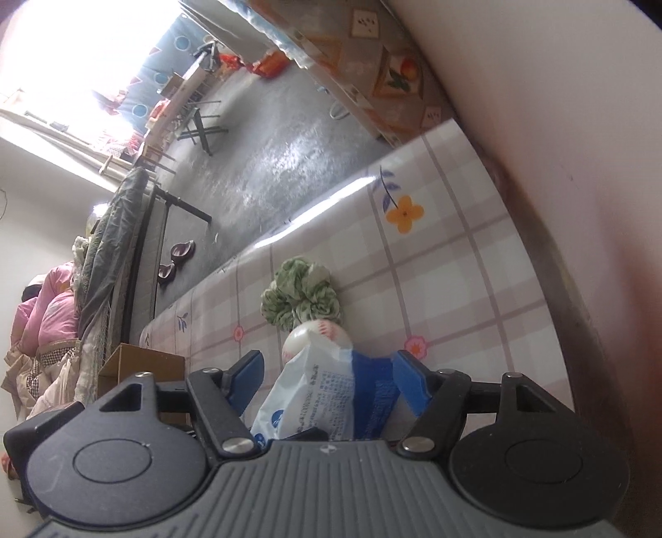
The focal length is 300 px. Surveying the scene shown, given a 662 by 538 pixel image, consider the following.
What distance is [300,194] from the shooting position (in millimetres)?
1081

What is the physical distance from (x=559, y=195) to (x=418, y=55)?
39.9cm

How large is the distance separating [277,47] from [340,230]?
6.733 ft

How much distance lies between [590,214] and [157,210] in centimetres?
151.3

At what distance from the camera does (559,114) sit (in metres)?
0.201

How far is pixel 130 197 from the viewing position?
1.038 m

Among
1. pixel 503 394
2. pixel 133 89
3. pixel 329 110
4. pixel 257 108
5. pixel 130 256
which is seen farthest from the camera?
pixel 133 89

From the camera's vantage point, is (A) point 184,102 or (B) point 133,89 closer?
(A) point 184,102

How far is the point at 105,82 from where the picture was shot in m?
2.178

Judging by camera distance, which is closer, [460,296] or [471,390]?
[471,390]

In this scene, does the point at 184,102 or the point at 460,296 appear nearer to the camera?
the point at 460,296

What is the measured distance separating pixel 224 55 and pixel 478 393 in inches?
134.54

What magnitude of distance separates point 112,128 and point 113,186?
950 mm

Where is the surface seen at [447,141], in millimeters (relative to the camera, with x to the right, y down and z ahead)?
(107, -126, 243)

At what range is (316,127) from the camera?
116.8 cm

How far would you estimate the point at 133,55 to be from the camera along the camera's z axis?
218.6cm

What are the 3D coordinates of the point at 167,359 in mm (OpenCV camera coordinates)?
(-256, 123, 433)

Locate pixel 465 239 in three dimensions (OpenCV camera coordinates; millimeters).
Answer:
(104, -32, 218)

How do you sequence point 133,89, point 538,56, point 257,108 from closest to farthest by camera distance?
point 538,56
point 257,108
point 133,89

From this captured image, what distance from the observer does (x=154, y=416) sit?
0.061 m

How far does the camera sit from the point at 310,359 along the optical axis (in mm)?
171

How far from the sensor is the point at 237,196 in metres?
1.402

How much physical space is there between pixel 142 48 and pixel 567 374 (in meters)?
3.993
